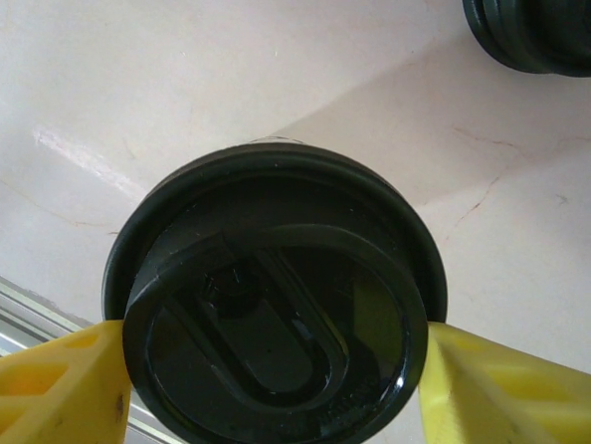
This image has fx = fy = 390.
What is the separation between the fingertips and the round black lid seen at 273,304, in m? 0.012 m.
